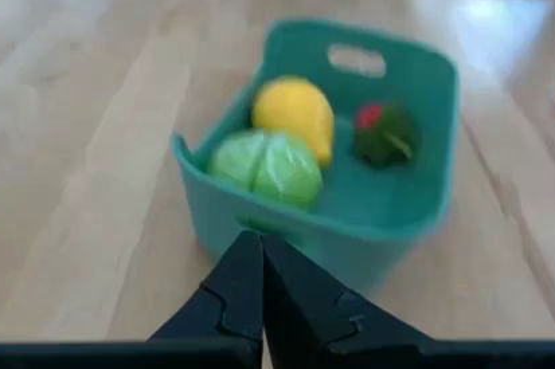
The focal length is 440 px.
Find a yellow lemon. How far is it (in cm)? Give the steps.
Position in the image: (293, 110)
Endpoints: (260, 91), (332, 134)
Size in the image = sqrt((332 - 260)^2 + (134 - 91)^2) = 84 px
Physical size ≈ 4.5 cm
Distance from the camera = focal length * physical size / size in the image = 440 * 4.5 / 84 = 23.6 cm
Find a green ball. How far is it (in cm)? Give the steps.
Position in the image: (264, 161)
Endpoints: (220, 146), (321, 180)
Size in the image = sqrt((321 - 220)^2 + (180 - 146)^2) = 107 px
Physical size ≈ 4.8 cm
Distance from the camera = focal length * physical size / size in the image = 440 * 4.8 / 107 = 19.7 cm
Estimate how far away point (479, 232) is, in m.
0.220
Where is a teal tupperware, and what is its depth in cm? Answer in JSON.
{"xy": [379, 208], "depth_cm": 22.5}
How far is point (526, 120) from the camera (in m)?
0.296
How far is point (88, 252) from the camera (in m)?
0.201
